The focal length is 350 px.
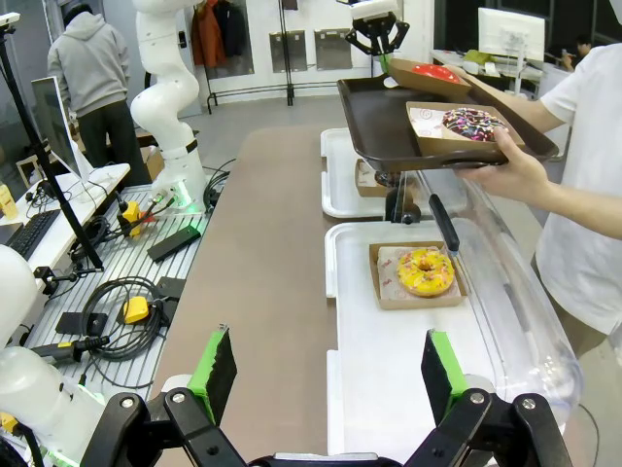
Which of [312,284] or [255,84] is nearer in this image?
[312,284]

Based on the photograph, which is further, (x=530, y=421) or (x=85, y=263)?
(x=85, y=263)

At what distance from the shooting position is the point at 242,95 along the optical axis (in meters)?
4.146

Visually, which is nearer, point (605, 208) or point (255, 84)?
point (605, 208)

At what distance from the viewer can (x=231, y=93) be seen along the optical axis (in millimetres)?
4120

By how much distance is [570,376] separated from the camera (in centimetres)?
25.0

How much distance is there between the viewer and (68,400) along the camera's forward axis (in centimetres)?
41.0

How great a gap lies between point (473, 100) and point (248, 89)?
4.046m

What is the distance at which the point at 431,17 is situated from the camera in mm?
3498

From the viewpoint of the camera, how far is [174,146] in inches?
37.13

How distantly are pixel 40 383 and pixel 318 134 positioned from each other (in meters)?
0.970

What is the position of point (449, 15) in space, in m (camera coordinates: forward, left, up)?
(3.344, -1.628, 2.693)

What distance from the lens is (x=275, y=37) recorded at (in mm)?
3723

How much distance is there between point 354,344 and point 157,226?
771 millimetres

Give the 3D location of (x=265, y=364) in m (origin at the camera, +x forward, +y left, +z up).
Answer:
(0.471, 0.065, -0.171)

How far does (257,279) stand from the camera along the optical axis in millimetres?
603

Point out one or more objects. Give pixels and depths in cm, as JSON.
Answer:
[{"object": "yellow donut", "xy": [425, 271], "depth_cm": 54.4}]

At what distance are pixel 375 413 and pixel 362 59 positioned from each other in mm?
4320
